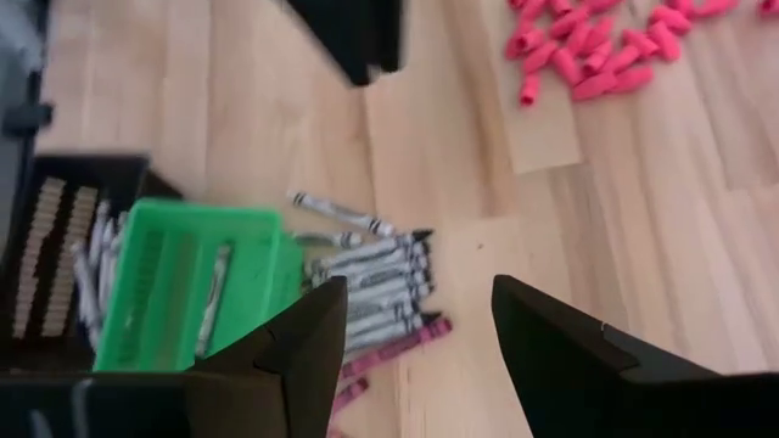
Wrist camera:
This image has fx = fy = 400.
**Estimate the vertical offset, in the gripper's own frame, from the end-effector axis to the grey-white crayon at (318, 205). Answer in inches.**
down by 1.3 inches

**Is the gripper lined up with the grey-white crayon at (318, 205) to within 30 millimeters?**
nope

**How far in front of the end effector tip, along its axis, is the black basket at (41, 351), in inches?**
5.6 inches

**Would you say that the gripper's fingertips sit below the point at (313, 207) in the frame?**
yep

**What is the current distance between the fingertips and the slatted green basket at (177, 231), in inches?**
9.4 inches

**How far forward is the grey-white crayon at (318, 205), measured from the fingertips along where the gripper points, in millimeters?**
171 millimeters

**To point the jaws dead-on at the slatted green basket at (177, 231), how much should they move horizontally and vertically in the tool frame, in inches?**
left by 6.4 inches, down by 2.0 inches

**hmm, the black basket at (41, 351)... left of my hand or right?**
left

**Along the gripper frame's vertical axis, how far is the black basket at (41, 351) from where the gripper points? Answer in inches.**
down by 5.3 inches

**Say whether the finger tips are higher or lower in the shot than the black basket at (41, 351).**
higher

